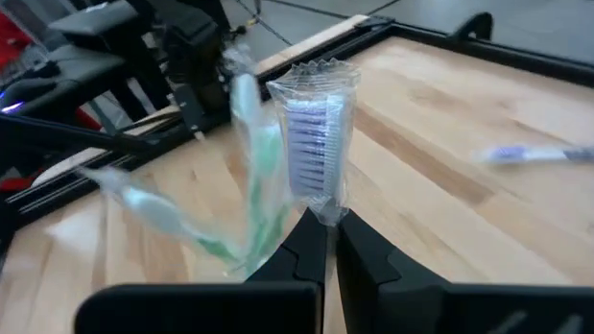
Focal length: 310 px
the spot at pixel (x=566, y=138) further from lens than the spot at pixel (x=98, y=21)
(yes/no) no
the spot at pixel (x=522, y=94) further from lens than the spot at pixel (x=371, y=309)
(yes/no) yes
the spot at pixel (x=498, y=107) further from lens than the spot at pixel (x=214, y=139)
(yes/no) no
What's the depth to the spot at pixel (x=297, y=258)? 6.9 cm
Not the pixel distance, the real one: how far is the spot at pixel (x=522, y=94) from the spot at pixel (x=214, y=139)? 43.3 cm
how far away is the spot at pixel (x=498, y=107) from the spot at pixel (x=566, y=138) 8.1 cm
